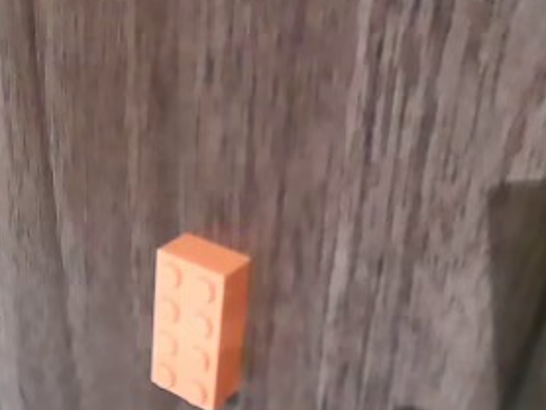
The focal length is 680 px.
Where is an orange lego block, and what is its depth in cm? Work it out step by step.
Location: (201, 277)
Edge pixels: (192, 403), (205, 239)
Apparent span = sqrt((205 - 192)^2 + (403 - 239)^2) = 165 px
True span ≈ 3.4 cm
Depth = focal length * true span / apparent span = 680 * 3.4 / 165 = 14.0 cm
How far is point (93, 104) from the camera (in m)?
0.149
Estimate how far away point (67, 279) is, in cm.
17.2
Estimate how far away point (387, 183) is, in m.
0.115
